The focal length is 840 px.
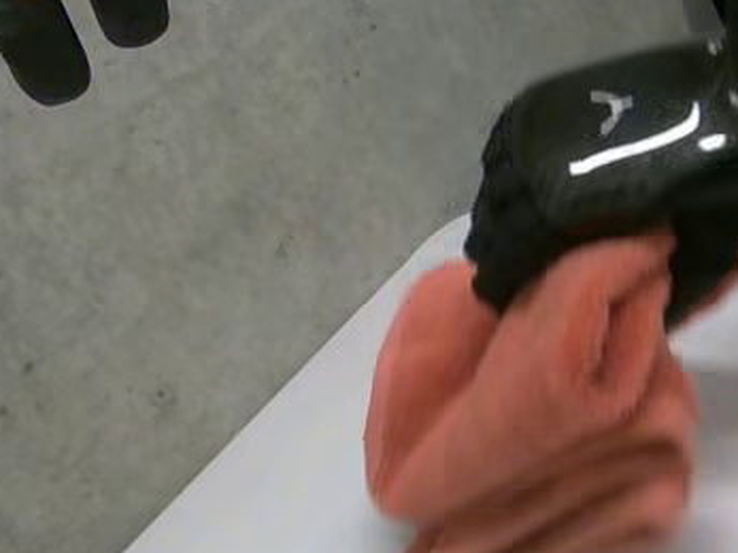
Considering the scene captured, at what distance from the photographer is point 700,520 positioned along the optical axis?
0.37 metres

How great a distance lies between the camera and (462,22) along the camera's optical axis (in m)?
1.13

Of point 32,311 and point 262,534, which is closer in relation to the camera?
point 262,534

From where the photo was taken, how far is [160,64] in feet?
2.62

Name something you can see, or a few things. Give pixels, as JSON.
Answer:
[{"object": "towel", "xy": [537, 430]}]

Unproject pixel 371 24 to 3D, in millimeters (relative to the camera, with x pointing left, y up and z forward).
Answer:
(-3, 305, 1011)

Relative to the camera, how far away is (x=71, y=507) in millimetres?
671

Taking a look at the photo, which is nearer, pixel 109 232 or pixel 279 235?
pixel 109 232

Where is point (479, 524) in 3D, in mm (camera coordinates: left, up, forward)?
(-51, -114, 381)

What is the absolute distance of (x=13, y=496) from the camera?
0.64 m

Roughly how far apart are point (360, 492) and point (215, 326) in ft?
0.95

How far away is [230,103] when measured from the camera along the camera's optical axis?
2.778 ft

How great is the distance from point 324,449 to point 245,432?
154 mm

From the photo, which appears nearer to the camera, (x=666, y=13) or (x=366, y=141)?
(x=366, y=141)

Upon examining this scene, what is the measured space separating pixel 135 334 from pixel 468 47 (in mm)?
637

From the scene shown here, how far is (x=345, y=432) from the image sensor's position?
64.9 cm

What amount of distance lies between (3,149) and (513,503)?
0.52 m

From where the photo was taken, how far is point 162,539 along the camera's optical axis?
66.7cm
